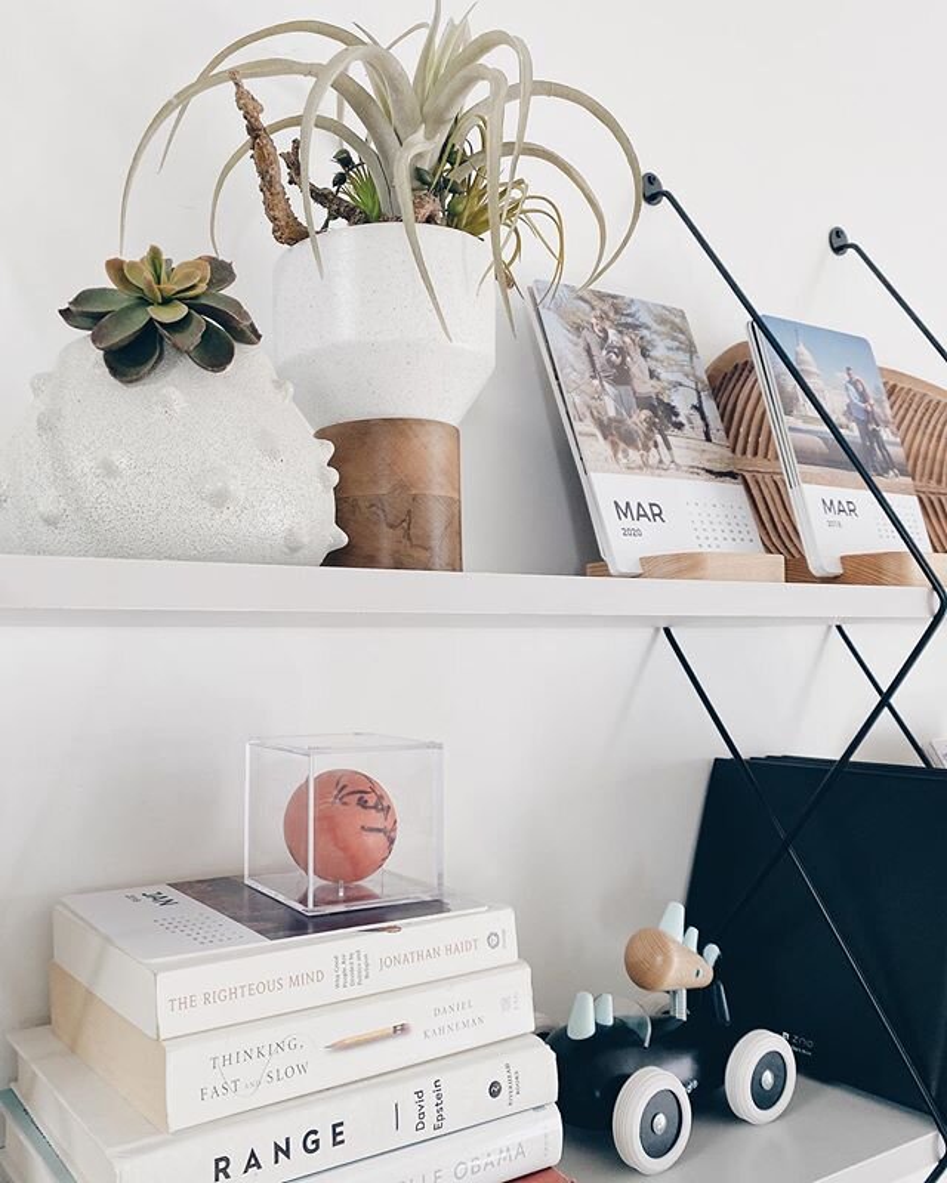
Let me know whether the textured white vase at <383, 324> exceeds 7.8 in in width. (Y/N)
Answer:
N
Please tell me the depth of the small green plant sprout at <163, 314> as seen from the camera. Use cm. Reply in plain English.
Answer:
Looking through the camera, the small green plant sprout at <163, 314> is about 100.2 cm away.
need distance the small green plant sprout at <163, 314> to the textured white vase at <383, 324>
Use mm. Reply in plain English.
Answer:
The distance from the small green plant sprout at <163, 314> to the textured white vase at <383, 324> is 145 mm.
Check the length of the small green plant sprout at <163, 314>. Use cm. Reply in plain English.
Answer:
The object referred to as the small green plant sprout at <163, 314> is roughly 10.2 cm long.
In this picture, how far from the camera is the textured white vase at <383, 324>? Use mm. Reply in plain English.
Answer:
Seen from the camera, the textured white vase at <383, 324> lies at a depth of 1092 mm.
